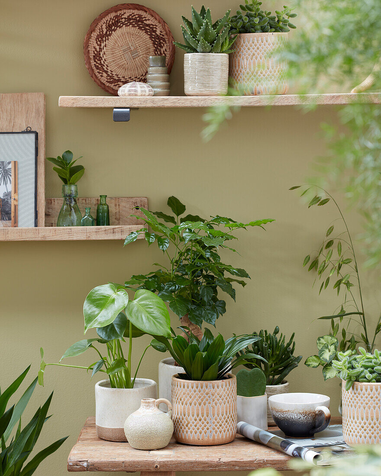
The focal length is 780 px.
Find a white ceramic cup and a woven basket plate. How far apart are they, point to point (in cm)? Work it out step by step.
White ceramic cup: at (300, 413), depth ~ 162.8 cm
Woven basket plate: at (125, 45), depth ~ 188.2 cm
Difference across the image ~ 91.3 cm
Depth difference = 188.2 - 162.8 = 25.4 cm
Distance = sqrt(difference across the image**2 + depth difference**2) = sqrt(91.3**2 + 25.4**2) = 94.8 cm
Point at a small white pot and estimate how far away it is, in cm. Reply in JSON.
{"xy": [119, 406], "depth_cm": 164.0}
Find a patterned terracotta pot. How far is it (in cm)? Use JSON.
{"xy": [204, 410], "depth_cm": 159.5}
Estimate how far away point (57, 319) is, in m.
1.960
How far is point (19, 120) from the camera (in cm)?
192.0
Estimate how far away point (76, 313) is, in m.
1.960
